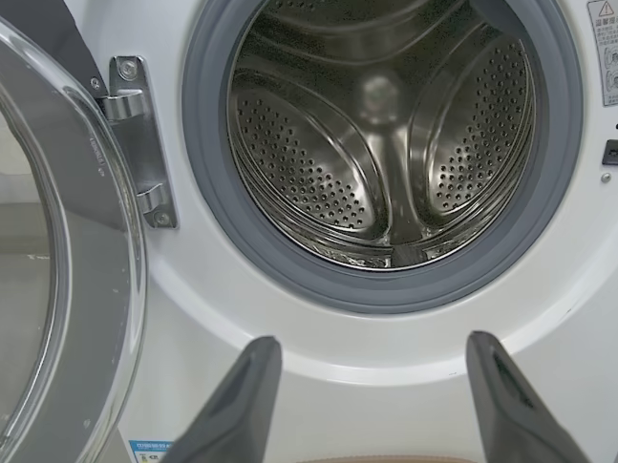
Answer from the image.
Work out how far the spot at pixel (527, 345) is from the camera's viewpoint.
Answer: About 428mm
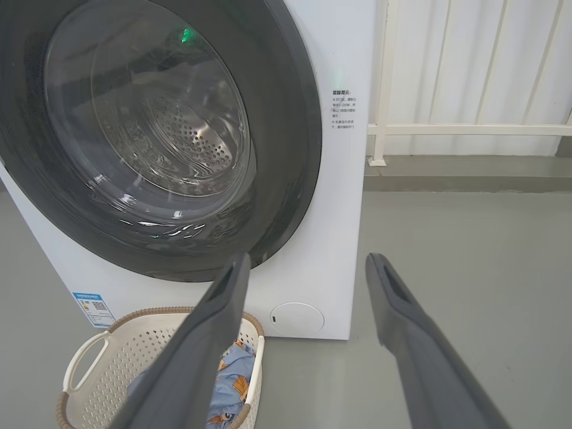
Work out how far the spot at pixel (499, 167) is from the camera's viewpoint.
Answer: About 1143mm
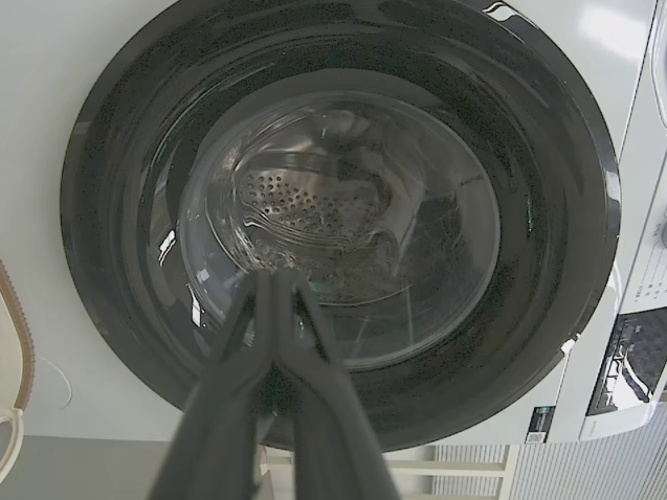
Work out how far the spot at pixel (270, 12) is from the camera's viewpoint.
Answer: About 331mm
